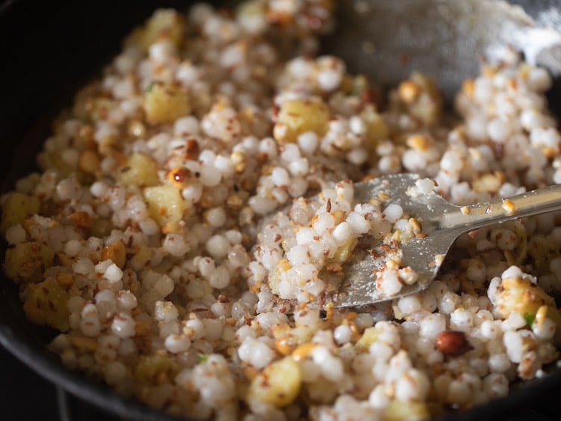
camera depth of the potato cube at [301, 119] = 260 mm
viewer distance to the surface at [215, 161] = 252 mm
the potato cube at [301, 119] distance from the surface at [215, 161] = 26 mm
